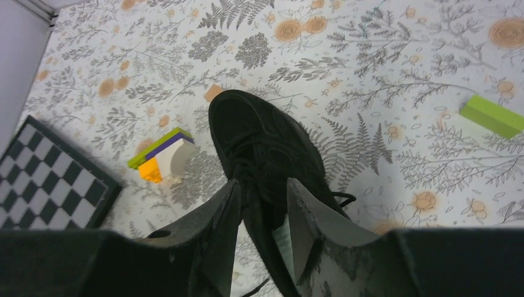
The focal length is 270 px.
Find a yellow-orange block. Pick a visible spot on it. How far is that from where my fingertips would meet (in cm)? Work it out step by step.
Where the fingertips would meet: at (263, 184), depth ~ 14.9 cm
Yellow-orange block: at (149, 171), depth ~ 36.9 cm
Forward = object depth - fingertip depth = 36.9 - 14.9 = 22.0 cm
Right of the fingertips ~ -15.8 cm
Down from the fingertips ~ 1.0 cm
Distance = sqrt(forward**2 + right**2 + down**2) = sqrt(22.0**2 + (-15.8)**2 + 1.0**2) = 27.1 cm
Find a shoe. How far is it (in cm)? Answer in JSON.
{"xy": [268, 153], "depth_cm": 25.9}
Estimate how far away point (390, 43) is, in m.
0.336
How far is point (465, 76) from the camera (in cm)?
29.4
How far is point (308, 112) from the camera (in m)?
0.347
